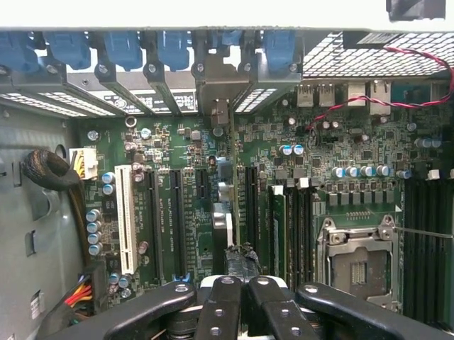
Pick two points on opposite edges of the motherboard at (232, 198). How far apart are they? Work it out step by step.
Actual size ≈ 27.9 cm
Endpoints: (86, 195), (410, 202)
Size in pixels = √((410 - 86)² + (202 - 195)²) = 324 px
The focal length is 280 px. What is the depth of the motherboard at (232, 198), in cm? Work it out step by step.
Depth = focal length · actual size / size in pixels = 280 · 27.9 / 324 = 24.1 cm
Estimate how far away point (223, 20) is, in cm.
7.9
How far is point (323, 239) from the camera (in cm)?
23.8
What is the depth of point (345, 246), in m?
0.241
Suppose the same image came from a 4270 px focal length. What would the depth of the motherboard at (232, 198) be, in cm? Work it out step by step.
Depth = focal length · actual size / size in pixels = 4270 · 27.9 / 324 = 367.7 cm
